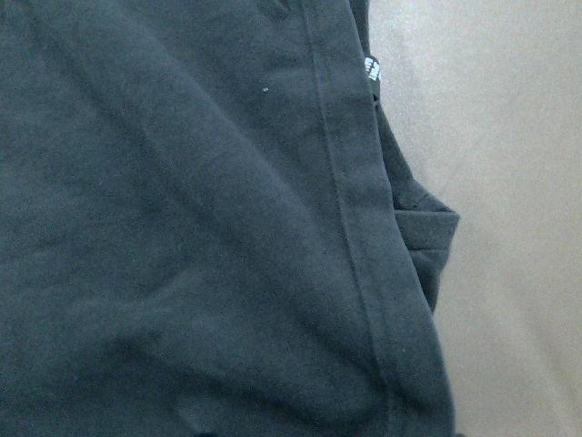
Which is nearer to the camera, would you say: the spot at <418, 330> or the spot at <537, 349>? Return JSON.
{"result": "spot at <418, 330>"}
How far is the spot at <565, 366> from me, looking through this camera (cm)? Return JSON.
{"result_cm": 16.3}
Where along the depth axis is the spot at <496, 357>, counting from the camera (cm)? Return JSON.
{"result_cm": 16.6}
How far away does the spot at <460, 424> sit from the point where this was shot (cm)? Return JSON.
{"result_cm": 16.1}
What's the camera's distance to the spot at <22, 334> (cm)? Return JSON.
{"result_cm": 16.6}
